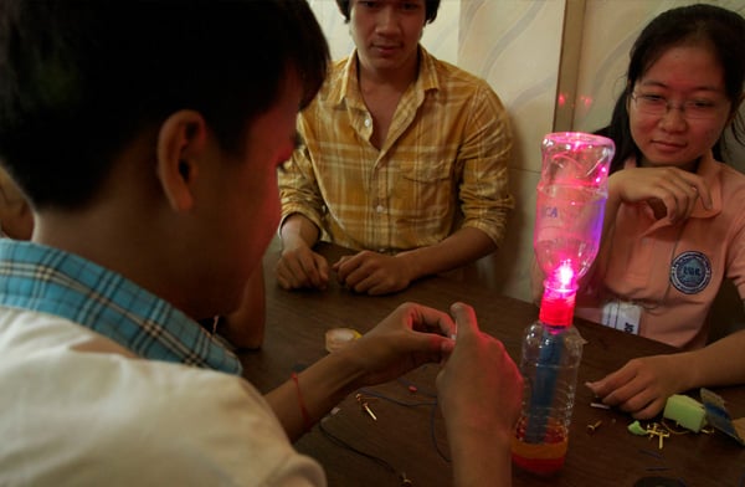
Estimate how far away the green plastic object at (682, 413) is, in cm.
97.9
